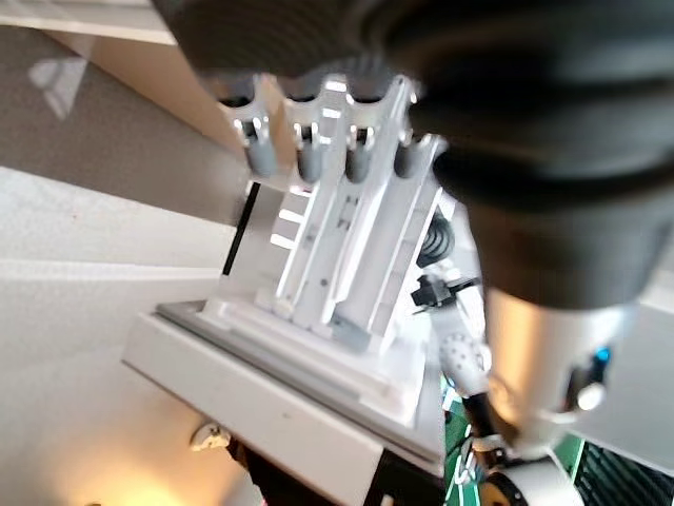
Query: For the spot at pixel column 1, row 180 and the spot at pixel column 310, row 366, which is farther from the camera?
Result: The spot at pixel column 1, row 180
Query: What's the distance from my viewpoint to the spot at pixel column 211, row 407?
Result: 10.3 in
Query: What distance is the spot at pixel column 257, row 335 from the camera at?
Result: 12.0 in
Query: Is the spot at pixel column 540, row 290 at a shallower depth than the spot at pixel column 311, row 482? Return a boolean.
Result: True
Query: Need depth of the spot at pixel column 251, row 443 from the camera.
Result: 9.8 in
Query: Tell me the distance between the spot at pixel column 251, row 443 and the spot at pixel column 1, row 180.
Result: 23.1 in
